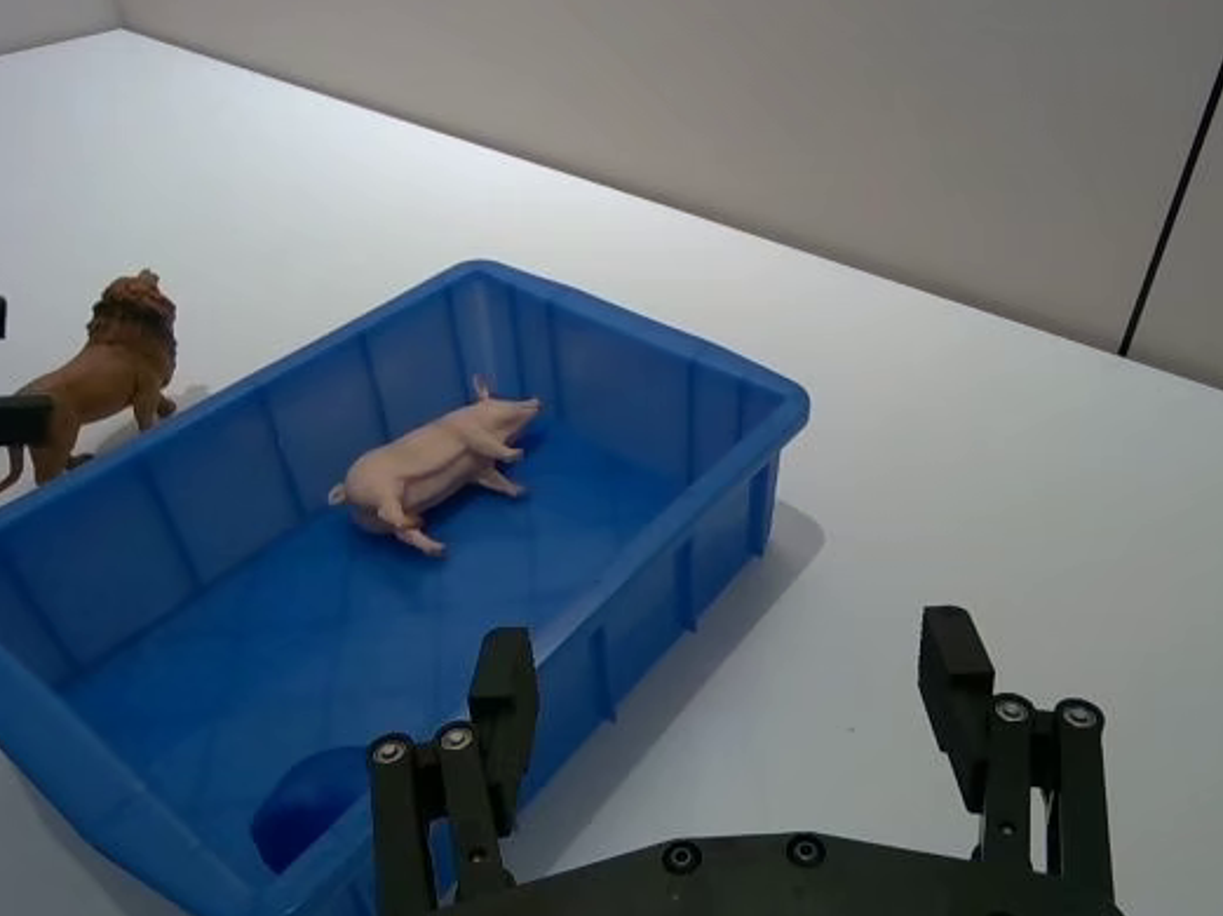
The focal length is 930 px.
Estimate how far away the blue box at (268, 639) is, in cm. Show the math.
Physical size ≈ 24.7 cm
Endpoints: (81, 831), (600, 302)
Size in the image = √((600 − 81)² + (831 − 302)²) = 741 px
Distance = focal length × physical size / size in the image = 930 × 24.7 / 741 = 31.0 cm
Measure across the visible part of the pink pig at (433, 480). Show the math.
Physical size ≈ 9.1 cm
Endpoints: (370, 528), (539, 402)
Size in the image = √((539 − 370)² + (528 − 402)²) = 211 px
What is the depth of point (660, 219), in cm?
59.2
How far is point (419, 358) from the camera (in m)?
0.398
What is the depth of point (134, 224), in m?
0.586
